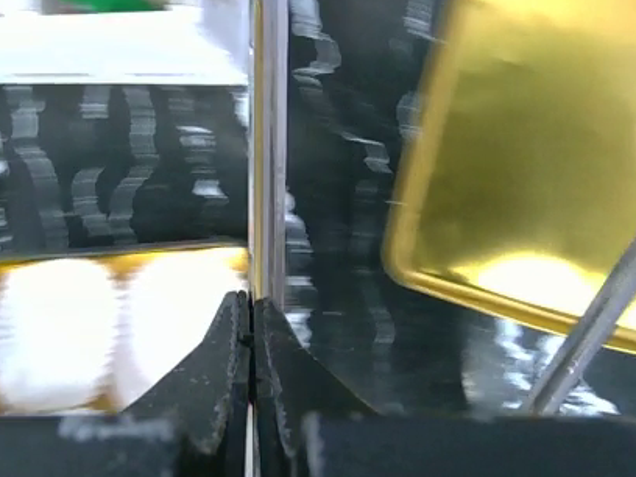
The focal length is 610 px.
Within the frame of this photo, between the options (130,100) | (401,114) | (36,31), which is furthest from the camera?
(130,100)

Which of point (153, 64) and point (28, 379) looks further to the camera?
point (28, 379)

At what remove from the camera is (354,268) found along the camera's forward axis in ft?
1.046

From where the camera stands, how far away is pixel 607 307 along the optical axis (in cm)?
29.3

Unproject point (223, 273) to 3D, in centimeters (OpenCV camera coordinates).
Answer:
(-4.9, 1.8, 31.1)

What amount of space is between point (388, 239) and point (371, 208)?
1.8 cm

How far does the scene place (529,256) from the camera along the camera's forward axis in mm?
301

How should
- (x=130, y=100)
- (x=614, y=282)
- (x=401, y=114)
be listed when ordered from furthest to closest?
(x=130, y=100) → (x=401, y=114) → (x=614, y=282)

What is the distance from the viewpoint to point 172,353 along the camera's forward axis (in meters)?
0.324

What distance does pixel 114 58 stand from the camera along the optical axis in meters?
0.303

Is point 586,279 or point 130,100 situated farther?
point 130,100

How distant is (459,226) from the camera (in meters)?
0.308

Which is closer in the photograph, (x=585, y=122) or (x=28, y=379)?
(x=585, y=122)

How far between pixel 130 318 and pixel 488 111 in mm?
211

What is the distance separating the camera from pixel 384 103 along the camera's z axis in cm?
32.1

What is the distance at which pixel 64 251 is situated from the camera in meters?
0.352

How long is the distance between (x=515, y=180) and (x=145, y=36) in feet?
0.614

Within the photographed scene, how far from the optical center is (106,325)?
12.61 inches

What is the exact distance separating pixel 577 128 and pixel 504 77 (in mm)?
42

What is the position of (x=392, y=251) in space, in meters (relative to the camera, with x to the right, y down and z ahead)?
(0.037, 0.007, 0.314)

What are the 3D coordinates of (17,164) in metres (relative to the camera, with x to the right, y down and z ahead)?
(-0.186, -0.046, 0.362)

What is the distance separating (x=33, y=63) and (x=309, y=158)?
162mm

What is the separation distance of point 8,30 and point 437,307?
0.246 metres
